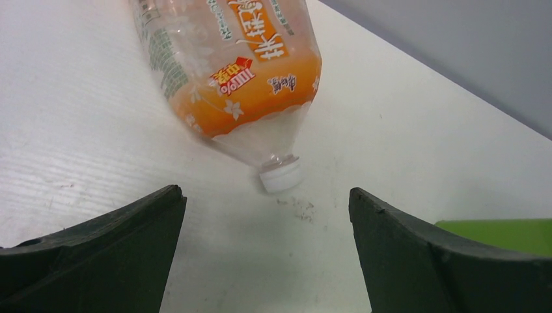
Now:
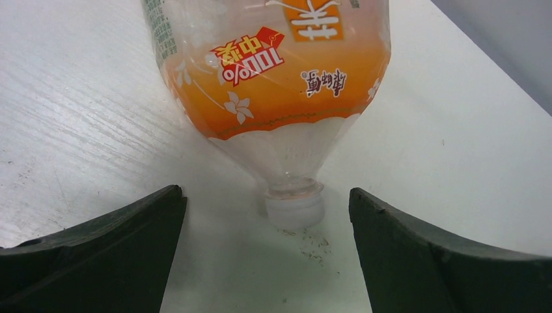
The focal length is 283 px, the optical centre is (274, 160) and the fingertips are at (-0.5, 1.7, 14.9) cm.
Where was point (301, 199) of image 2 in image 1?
[284, 167]
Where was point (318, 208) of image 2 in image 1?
[298, 172]
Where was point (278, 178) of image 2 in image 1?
[266, 158]
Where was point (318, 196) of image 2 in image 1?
[296, 163]
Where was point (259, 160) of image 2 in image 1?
[252, 143]
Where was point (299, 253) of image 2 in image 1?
[293, 217]
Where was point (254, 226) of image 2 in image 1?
[253, 202]
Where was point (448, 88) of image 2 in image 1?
[373, 76]
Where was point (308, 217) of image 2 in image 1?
[293, 180]
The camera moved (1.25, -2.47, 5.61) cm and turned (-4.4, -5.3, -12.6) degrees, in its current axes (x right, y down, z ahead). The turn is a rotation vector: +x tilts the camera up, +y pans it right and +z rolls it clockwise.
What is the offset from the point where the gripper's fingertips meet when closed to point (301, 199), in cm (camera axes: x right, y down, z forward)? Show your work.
Match in image 1: (284, 167)
Lens distortion: small
Corrected for the turn = (284, 167) rotated by (4.4, 5.3, 12.6) degrees = (311, 150)
Parallax in y = 150 − 199 = -49 px
Pixels from centre = 150 − 160 = -10 px
Depth = (focal length × move down − pixels from centre × move ahead) / parallax = (283 × (-2.47) − (-10) × 5.61) / (-49) = (-699.01 − (-56.1)) / (-49) = -642.91 / (-49) = 13.1 cm
Right of the camera = (x − centre x) × depth / focal length = (301 − 274) × 13.1 / 283 = 1.2 cm
Down from the camera = (y − centre y) × depth / focal length = (199 − 160) × 13.1 / 283 = 1.8 cm
From the fingertips = (right, down, depth) − fingertips = (1.2, 1.8, 13.1) − (-0.5, 1.7, 14.9) = (1.7, 0.1, -1.8) cm
Between the fingers? maybe
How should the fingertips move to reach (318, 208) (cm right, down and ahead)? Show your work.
Match in image 1: (298, 172)
Lens distortion: small
Corrected for the turn = (298, 172) rotated by (4.4, 5.3, 12.6) degrees = (324, 158)
Parallax in y = 158 − 208 = -50 px
Pixels from centre = 158 − 160 = -2 px
Depth = (focal length × move down − pixels from centre × move ahead) / parallax = (283 × (-2.47) − (-2) × 5.61) / (-50) = (-699.01 − (-11.22)) / (-50) = -687.79 / (-50) = 13.8 cm
Right of the camera = (x − centre x) × depth / focal length = (318 − 274) × 13.8 / 283 = 2.1 cm
Down from the camera = (y − centre y) × depth / focal length = (208 − 160) × 13.8 / 283 = 2.3 cm
From the fingertips = (right, down, depth) − fingertips = (2.1, 2.3, 13.8) − (-0.5, 1.7, 14.9) = (2.6, 0.6, -1.1) cm
Between the fingers? maybe
